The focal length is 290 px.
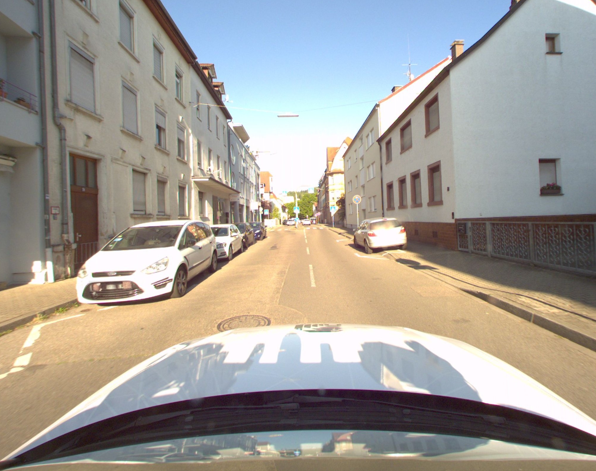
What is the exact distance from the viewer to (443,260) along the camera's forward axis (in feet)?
30.7

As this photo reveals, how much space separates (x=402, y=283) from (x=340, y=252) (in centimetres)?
636

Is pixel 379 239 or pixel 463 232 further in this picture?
pixel 379 239

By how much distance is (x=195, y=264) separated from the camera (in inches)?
285

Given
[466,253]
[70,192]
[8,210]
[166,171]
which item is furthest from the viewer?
[166,171]

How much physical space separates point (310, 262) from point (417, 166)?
807cm

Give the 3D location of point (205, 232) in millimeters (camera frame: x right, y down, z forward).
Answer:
(-2639, -106, 8526)

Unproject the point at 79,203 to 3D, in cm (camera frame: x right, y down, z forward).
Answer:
(-671, -101, 924)

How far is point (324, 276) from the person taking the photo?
7625 mm

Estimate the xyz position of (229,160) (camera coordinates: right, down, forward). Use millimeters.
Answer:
(-6444, -7177, 27556)

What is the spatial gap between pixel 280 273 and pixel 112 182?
7.06 meters

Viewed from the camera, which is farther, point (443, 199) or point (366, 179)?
point (366, 179)

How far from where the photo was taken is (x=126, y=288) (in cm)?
533

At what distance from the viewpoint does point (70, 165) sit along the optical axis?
8730 mm

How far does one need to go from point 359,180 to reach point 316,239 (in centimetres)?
1081

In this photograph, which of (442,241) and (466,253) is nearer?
(466,253)

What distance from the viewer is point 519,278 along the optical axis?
20.5 ft

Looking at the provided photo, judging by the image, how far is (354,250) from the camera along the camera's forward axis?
13.4 meters

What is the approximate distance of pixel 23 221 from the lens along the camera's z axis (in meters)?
7.63

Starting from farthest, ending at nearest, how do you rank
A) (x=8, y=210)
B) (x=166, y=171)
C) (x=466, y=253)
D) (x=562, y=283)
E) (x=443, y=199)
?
(x=166, y=171)
(x=443, y=199)
(x=466, y=253)
(x=8, y=210)
(x=562, y=283)

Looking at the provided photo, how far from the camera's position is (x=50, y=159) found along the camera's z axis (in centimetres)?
787

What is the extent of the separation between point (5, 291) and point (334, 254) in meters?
9.62

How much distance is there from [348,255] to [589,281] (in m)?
7.25
